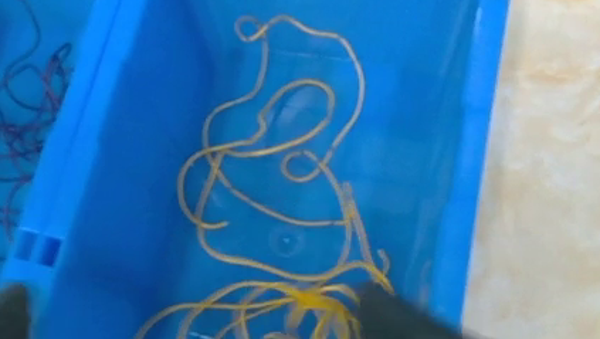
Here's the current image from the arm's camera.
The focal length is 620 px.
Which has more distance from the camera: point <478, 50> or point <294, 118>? point <294, 118>
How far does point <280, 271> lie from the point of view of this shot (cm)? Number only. 31.8
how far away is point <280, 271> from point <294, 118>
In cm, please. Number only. 8.7
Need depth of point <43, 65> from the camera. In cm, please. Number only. 36.4
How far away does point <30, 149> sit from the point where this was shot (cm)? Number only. 35.0
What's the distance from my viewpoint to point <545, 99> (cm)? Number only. 34.8
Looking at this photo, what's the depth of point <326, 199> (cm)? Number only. 33.2
